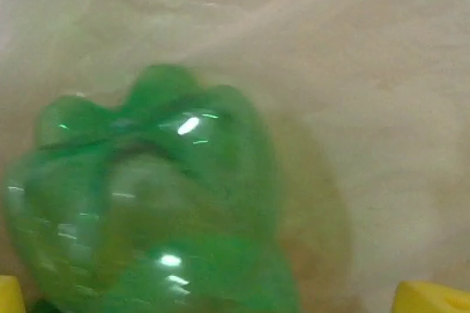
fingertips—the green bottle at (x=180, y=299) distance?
0.016 m
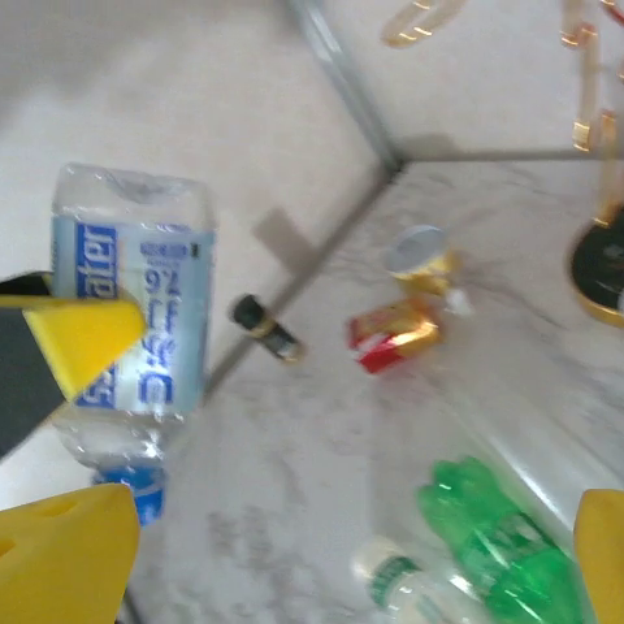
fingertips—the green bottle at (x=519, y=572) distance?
0.266 m
